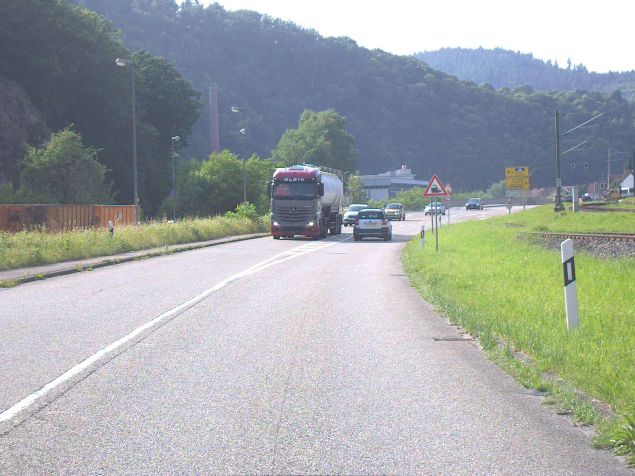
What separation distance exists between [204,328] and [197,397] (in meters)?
6.63

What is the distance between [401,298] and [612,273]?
4072 mm

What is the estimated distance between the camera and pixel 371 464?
27.4ft

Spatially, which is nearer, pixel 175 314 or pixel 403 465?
pixel 403 465

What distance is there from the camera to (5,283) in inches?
1062

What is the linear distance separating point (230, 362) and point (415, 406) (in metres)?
3.40

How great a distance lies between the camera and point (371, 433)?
31.3 ft

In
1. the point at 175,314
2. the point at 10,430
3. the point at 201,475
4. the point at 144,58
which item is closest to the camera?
the point at 201,475

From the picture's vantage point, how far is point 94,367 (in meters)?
13.4

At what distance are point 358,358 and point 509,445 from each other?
5488 millimetres

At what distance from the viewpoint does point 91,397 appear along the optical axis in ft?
37.1

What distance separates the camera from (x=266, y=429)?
9.63 meters

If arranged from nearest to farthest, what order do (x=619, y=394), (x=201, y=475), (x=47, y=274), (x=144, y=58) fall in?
(x=201, y=475), (x=619, y=394), (x=47, y=274), (x=144, y=58)

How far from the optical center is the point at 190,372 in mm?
13126

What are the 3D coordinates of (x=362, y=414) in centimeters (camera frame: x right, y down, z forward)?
(35, 135, 1045)

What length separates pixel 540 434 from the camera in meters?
9.46

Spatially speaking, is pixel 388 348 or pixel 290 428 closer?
pixel 290 428

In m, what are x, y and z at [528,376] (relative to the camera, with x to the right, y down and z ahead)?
(1.96, 1.28, 12.69)

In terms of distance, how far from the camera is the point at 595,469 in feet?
27.1

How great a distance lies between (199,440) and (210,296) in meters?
15.2

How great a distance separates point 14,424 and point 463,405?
3506mm

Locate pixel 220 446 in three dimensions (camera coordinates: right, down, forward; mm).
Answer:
(-644, 1376, 9039)
